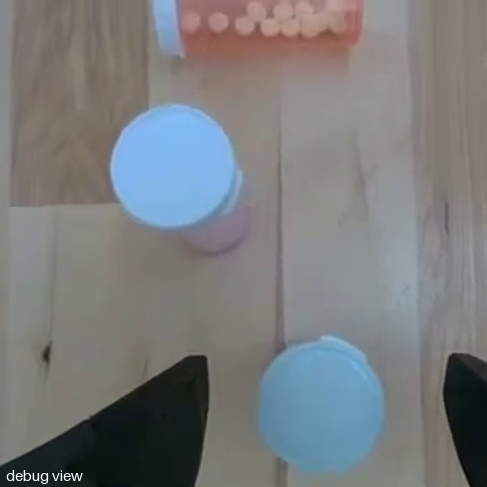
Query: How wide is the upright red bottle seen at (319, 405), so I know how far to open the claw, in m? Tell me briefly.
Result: Around 0.025 m across.
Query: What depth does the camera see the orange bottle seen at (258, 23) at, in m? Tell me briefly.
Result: Depth: 0.169 m.
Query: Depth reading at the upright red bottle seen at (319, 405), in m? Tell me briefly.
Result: Estimated at 0.103 m.
